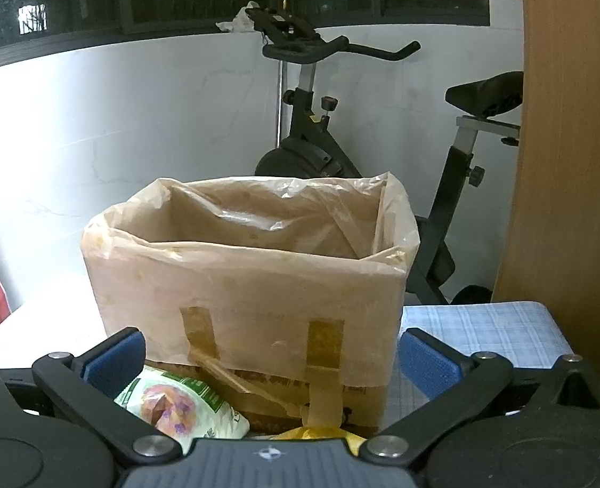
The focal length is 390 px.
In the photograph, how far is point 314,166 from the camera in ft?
4.243

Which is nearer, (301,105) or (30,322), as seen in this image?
(30,322)

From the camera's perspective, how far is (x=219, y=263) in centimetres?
30.4

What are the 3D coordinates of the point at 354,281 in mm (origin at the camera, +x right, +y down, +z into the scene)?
(40, 28, 291)

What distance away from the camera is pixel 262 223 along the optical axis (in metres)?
0.495

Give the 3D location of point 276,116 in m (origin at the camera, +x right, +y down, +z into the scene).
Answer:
(-0.095, -0.547, 1.650)

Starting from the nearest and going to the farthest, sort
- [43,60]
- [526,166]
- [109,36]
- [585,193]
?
1. [585,193]
2. [526,166]
3. [43,60]
4. [109,36]

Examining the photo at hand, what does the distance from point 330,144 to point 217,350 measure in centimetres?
101.5

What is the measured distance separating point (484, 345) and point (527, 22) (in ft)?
1.566

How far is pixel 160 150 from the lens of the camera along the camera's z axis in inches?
53.13

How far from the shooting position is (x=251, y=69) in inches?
59.68

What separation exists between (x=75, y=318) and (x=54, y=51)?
979 millimetres

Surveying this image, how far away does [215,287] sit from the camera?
0.317 meters

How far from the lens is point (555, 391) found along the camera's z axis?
6.8 cm

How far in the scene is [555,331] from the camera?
1.702ft

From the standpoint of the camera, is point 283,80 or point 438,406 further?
point 283,80

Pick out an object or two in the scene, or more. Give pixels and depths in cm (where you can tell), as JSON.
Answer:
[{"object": "yellow packet", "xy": [322, 434]}, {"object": "green packet", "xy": [176, 406], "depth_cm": 28.2}]

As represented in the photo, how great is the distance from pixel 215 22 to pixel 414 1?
79.8 cm
